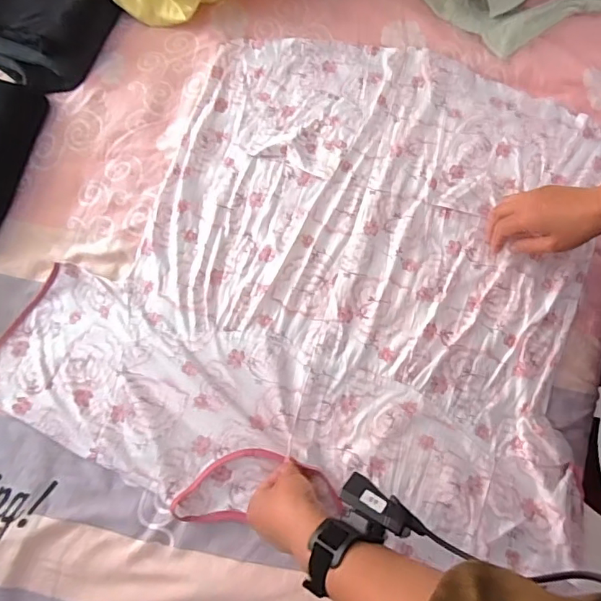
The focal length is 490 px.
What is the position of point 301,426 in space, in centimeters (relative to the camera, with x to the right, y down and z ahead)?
(0.6, 14.5, 60.0)

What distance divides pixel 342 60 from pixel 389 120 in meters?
0.119

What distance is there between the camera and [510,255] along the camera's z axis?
0.586 meters

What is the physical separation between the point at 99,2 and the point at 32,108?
17.8cm

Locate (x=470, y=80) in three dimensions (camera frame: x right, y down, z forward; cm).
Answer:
(24.1, -31.1, 64.3)

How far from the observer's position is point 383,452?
569mm

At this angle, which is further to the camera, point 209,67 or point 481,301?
point 209,67

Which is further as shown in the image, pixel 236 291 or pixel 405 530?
pixel 236 291

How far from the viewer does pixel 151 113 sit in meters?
0.713

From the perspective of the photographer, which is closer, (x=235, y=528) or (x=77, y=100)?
(x=235, y=528)

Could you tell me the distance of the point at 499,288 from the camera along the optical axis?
0.584 m

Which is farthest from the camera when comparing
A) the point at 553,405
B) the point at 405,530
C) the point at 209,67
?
the point at 209,67

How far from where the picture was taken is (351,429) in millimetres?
591

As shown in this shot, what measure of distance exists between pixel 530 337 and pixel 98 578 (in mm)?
549

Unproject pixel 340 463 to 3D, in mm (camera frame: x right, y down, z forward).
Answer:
(51, 184, 582)

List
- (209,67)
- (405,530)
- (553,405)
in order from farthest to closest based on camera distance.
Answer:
(209,67)
(553,405)
(405,530)

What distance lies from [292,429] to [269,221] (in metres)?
0.261

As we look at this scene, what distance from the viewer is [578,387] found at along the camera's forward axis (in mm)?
576

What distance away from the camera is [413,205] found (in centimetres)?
62.2

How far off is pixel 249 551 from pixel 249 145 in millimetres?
495

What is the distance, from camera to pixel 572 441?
0.569m

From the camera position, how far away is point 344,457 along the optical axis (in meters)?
0.582

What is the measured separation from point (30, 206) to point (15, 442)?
0.301 metres
